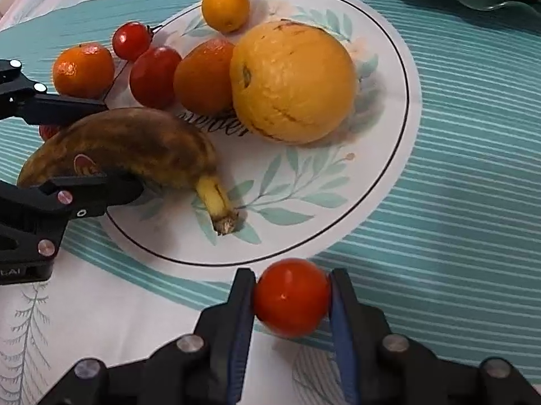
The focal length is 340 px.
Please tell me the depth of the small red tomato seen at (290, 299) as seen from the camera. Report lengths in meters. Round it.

0.10m

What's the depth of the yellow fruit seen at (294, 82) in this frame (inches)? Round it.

5in

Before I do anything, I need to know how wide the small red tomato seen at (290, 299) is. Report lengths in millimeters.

24mm

